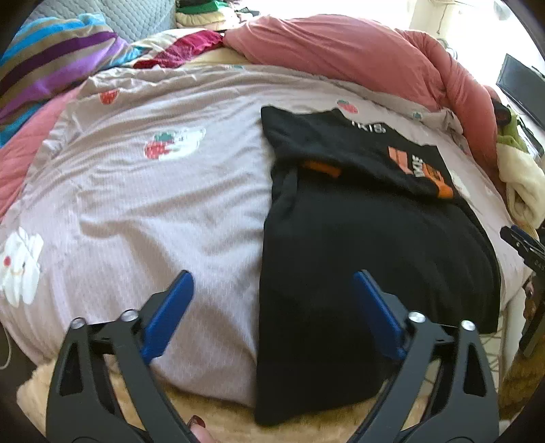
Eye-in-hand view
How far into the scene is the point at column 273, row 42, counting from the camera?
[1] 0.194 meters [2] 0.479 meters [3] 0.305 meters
2
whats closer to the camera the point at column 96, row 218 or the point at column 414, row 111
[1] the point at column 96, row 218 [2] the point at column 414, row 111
1
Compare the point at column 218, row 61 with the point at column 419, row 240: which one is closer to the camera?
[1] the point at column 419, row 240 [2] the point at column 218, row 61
1
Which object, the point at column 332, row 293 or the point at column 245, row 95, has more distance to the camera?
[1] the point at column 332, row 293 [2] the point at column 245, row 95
2
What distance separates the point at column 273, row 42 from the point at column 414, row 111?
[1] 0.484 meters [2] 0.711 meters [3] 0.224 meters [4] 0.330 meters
1
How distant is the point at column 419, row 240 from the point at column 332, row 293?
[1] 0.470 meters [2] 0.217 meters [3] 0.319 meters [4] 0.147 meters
4
